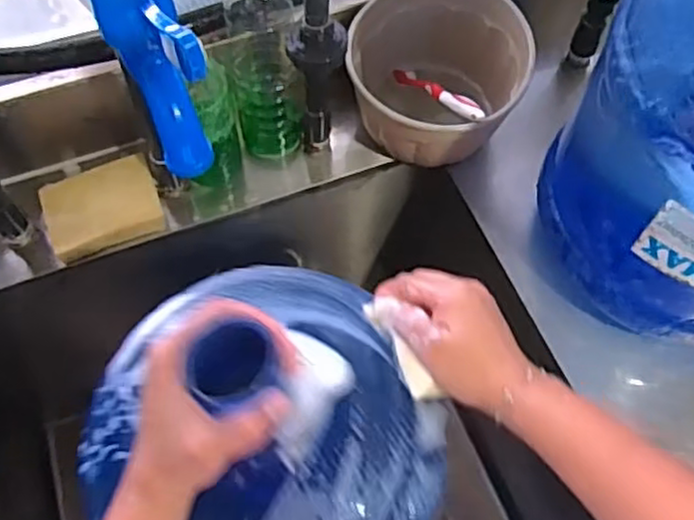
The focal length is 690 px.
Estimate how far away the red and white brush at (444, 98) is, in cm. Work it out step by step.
Edge pixels: (393, 72), (484, 117)
Actual size across the line of sight ~ 9.7 cm
Size in the image = sqrt((484 - 393)**2 + (117 - 72)**2) = 102 px
Distance from the camera = focal length * actual size / size in the image = 690 * 9.7 / 102 = 65.6 cm
